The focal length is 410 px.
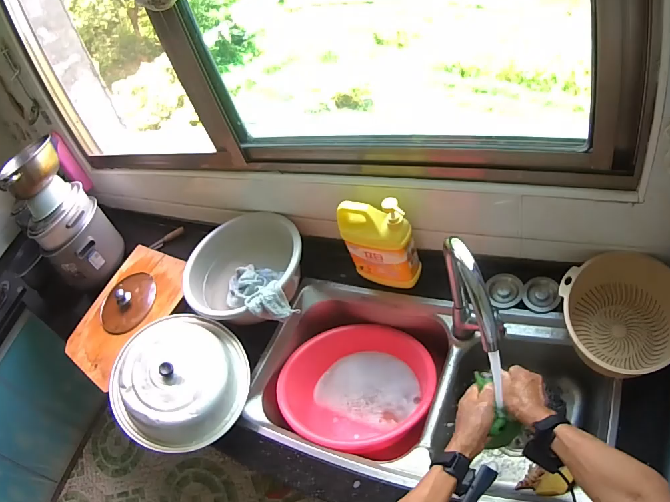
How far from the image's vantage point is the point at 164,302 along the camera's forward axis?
3.488ft

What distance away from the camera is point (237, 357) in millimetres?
840

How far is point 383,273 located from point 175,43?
0.670 meters

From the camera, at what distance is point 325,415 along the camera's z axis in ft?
3.022

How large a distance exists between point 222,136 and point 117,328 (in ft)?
2.022

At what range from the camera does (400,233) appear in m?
0.774

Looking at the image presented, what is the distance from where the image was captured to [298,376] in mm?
884

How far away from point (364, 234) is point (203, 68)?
0.493 meters

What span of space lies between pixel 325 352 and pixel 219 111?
59.4 centimetres

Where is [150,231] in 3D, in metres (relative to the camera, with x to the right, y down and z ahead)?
(-0.913, -0.071, 1.875)

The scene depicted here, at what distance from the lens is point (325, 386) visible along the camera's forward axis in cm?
95.3

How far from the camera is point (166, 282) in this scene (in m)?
1.112

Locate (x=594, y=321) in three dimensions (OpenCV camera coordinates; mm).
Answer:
(506, 158, 683)

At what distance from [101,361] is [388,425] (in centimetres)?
77.4

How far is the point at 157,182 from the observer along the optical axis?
133.1 cm

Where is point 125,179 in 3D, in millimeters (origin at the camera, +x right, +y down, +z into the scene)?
(-785, -241, 1362)

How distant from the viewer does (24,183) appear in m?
0.980
